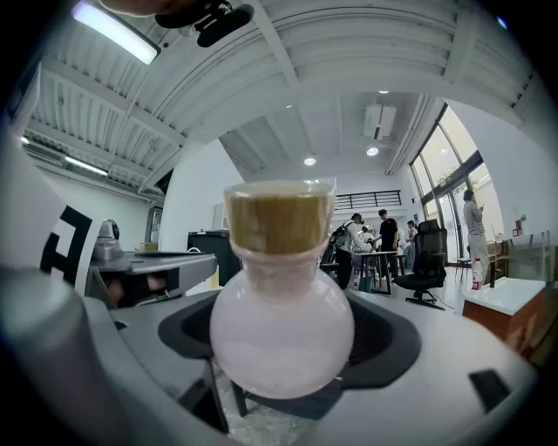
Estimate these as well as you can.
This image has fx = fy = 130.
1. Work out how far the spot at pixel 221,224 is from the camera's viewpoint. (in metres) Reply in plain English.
Along the camera's viewing axis, the spot at pixel 221,224 is 2.73 m out.
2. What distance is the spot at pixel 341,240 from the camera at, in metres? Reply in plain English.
As far as I can tell, the spot at pixel 341,240 is 2.32 m from the camera.
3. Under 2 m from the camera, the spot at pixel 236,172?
No
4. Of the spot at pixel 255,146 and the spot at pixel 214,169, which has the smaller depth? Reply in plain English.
In the depth comparison of the spot at pixel 255,146 and the spot at pixel 214,169, the closer one is the spot at pixel 214,169.
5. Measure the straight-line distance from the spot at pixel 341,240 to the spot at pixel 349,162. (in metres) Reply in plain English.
The Euclidean distance from the spot at pixel 341,240 to the spot at pixel 349,162 measures 6.01 m.
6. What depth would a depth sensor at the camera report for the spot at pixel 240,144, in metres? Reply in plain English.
Relative to the camera, the spot at pixel 240,144 sits at a depth of 5.72 m.
